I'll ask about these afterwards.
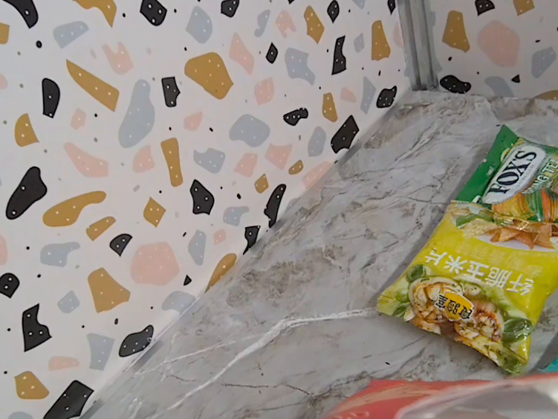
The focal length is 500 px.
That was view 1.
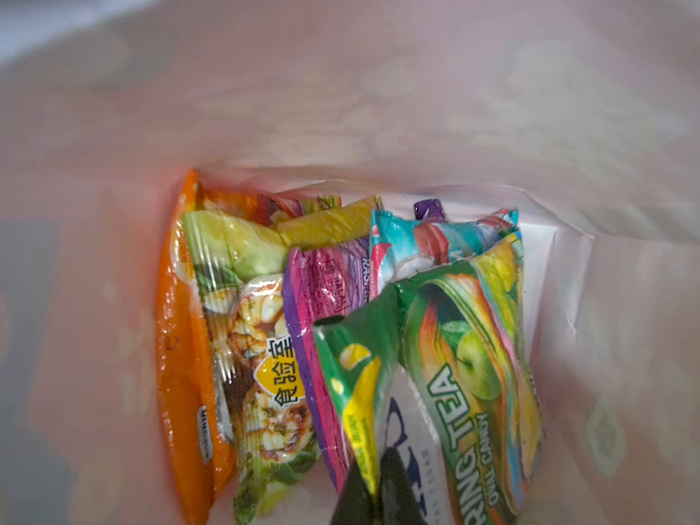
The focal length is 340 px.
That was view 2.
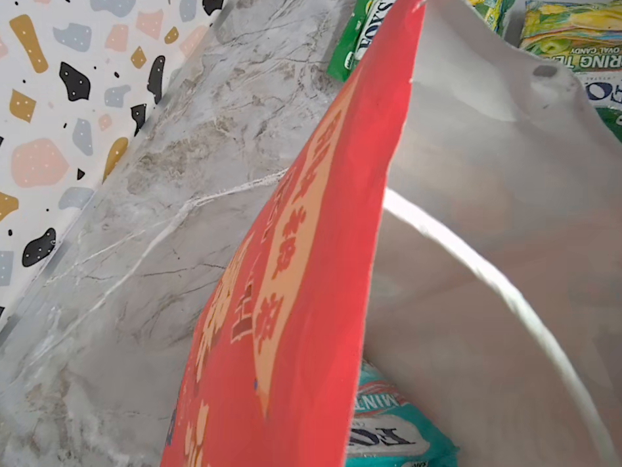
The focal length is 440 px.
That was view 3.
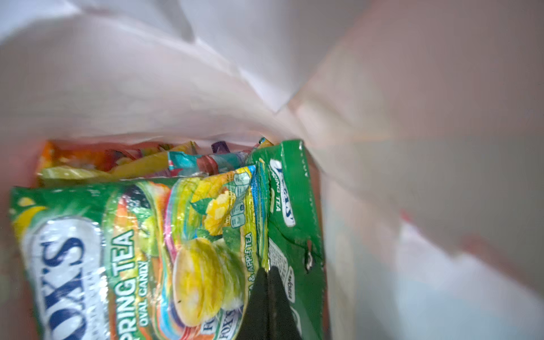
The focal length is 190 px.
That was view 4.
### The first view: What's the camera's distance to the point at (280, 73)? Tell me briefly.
25.7 inches.

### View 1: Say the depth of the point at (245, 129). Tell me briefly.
Depth: 24.8 inches.

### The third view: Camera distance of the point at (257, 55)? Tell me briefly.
The point at (257, 55) sits about 22.0 inches away.

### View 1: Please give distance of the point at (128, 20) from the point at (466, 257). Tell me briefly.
It's about 14.9 inches.

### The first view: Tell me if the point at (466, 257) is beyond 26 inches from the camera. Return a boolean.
False

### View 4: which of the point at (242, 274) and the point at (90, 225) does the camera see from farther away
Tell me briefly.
The point at (242, 274) sits farther back.

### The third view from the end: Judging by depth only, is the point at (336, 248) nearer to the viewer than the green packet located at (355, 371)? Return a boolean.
False

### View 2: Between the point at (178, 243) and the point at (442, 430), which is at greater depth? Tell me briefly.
That's the point at (178, 243).

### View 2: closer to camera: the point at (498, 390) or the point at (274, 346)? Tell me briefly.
The point at (498, 390) sits closer.

